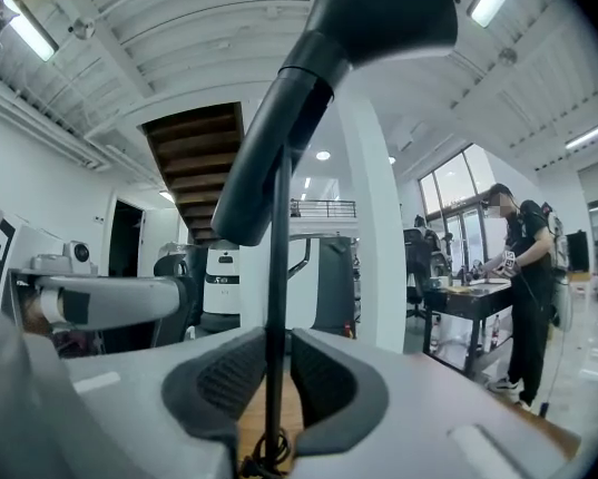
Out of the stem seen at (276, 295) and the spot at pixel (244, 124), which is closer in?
The stem seen at (276, 295) is closer to the camera.
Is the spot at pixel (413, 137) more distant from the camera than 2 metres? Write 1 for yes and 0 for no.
1
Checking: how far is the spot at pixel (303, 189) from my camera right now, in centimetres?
Maybe 650.7 centimetres.
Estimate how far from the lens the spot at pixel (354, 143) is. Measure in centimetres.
Roughly 119.3 centimetres from the viewpoint.
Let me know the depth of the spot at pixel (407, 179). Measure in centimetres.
Approximately 692.1 centimetres.
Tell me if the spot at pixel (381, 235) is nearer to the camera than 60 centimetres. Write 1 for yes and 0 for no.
0
